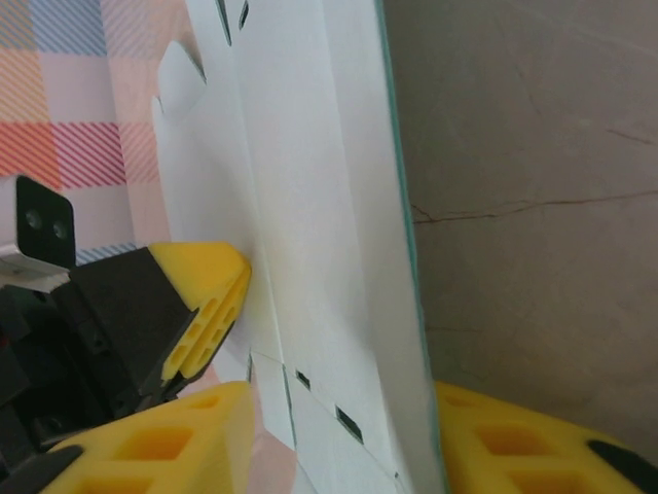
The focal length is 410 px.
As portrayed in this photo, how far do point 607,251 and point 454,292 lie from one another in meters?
0.036

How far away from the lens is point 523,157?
7.8 cm

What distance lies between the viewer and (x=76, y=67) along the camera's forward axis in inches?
21.08

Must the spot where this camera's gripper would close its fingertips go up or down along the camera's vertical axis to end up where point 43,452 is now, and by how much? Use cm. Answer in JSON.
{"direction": "down", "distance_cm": 3.4}

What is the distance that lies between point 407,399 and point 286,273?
0.102m

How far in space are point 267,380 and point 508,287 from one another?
0.509 ft

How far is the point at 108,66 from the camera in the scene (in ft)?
1.823

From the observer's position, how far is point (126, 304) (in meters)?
0.161

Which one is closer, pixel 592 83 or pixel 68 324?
pixel 592 83

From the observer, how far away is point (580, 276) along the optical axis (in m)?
0.073

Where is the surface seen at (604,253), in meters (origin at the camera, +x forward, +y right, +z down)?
(0.069, 0.048, 0.001)

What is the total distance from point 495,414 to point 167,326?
0.129m

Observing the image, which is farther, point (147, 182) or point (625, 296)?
point (147, 182)

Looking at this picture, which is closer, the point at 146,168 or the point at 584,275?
the point at 584,275

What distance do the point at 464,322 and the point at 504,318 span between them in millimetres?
11

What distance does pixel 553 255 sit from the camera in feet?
0.251

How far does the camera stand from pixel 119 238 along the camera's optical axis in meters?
0.597

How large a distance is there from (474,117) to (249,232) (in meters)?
0.133

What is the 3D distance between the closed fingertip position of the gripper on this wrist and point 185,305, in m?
0.093

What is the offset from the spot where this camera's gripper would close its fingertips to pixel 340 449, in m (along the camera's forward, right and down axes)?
(0.060, 0.005, 0.041)

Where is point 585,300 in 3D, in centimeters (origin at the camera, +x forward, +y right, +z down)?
(7.3, 4.8, 0.9)

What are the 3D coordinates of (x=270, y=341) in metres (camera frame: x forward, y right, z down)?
(0.198, -0.026, 0.045)

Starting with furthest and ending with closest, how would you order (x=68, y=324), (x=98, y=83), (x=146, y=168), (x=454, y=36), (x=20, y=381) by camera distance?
(x=98, y=83) → (x=146, y=168) → (x=68, y=324) → (x=20, y=381) → (x=454, y=36)

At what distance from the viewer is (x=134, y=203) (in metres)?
0.506

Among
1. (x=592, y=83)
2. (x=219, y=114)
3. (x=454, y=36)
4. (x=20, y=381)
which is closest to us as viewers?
(x=592, y=83)

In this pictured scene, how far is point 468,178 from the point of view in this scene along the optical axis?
9.0 cm

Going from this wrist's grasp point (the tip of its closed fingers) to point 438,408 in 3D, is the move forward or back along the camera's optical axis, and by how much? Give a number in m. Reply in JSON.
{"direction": "back", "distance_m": 0.017}
